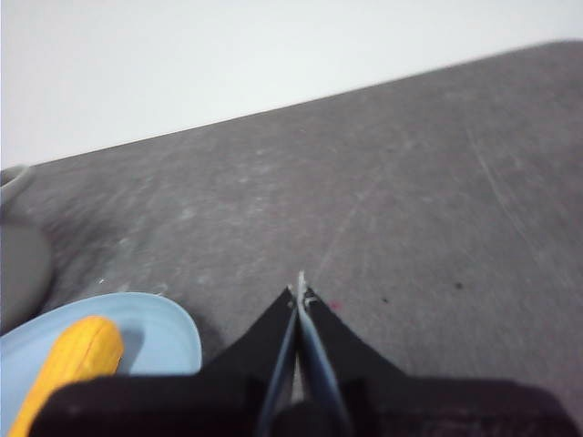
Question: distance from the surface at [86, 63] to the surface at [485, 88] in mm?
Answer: 646

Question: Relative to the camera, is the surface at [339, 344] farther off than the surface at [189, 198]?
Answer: no

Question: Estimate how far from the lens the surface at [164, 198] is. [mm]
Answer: 535

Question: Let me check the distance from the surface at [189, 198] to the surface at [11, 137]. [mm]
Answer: 484

